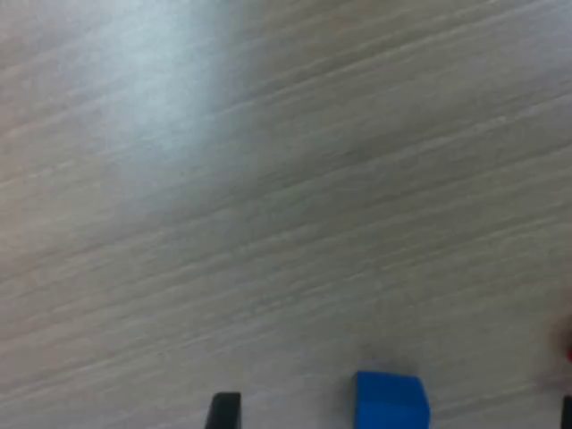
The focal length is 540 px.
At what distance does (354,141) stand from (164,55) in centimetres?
8.1

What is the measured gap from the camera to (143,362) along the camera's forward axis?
23.0cm

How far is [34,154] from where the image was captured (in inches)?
8.77

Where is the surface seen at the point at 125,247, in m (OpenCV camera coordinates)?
(-0.065, 0.013, 0.225)

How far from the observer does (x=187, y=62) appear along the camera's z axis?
0.699 feet

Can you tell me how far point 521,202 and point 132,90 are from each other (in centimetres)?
15.6

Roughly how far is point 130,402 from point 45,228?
0.08 metres

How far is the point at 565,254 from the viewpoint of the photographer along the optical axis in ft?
0.69

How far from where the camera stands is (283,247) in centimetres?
21.9

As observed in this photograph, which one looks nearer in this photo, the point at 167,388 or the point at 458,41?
the point at 458,41

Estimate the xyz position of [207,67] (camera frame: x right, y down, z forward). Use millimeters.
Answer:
(-30, -58, 213)

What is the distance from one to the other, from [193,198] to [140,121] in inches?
1.44

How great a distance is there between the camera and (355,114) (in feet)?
0.69

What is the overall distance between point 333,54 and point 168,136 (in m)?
0.07

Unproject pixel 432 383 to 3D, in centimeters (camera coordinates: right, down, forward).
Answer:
(5.9, 6.7, 22.1)

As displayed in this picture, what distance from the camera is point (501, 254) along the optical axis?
212 mm

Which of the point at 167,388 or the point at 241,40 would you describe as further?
the point at 167,388

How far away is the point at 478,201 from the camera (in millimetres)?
210

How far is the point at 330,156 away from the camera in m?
0.21

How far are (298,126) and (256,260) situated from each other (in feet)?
0.18

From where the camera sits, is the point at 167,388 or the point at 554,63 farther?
the point at 167,388
